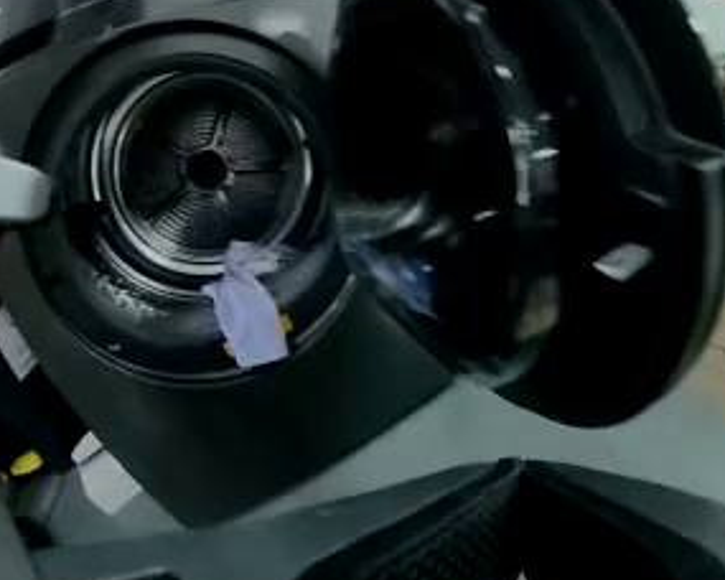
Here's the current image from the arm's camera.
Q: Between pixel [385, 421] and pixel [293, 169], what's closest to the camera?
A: pixel [385, 421]
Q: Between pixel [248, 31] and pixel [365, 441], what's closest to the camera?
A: pixel [248, 31]
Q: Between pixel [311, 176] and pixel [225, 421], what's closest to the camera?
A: pixel [225, 421]
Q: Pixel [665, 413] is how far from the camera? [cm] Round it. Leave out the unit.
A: 51
